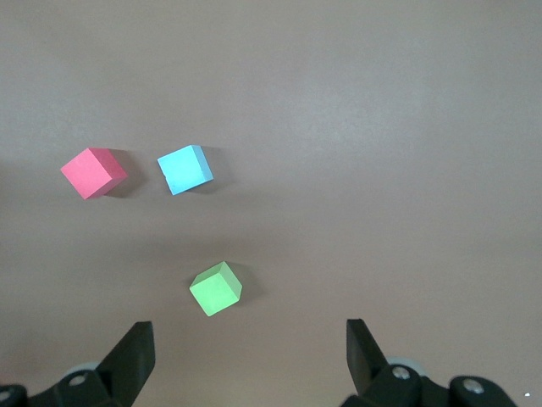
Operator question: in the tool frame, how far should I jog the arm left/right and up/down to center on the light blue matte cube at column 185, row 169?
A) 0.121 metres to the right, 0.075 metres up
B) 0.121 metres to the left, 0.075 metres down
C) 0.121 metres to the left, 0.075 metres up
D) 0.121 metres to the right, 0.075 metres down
C)
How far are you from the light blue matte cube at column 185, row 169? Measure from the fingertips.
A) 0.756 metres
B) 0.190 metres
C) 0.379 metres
C)
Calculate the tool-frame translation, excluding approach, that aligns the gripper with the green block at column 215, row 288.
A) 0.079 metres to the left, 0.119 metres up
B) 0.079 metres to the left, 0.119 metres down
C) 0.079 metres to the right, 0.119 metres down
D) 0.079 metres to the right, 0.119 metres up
B)
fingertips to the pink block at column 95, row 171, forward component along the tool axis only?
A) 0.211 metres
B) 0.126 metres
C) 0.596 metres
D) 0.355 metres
D)
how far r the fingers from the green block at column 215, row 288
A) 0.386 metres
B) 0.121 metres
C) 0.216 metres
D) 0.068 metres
A)
